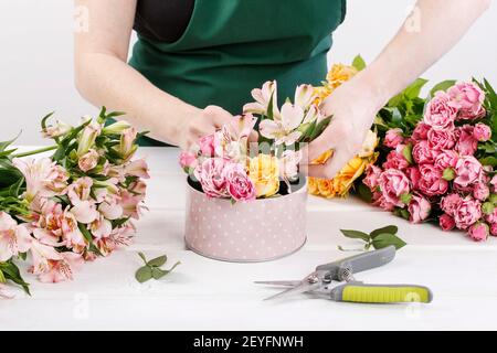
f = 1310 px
**Actual length of the garden scissors, please. I need it in feet. Answer in JSON.**
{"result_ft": 0.6}

**0.1 feet: is the garden scissors wider than that? Answer in JSON.**
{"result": true}

**Can you estimate how long the pink polka dot box at (246, 225) is in feet? Answer in JSON.**
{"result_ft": 0.4}

**distance from camera to the garden scissors in feet? Answer in JSON.**
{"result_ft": 4.5}

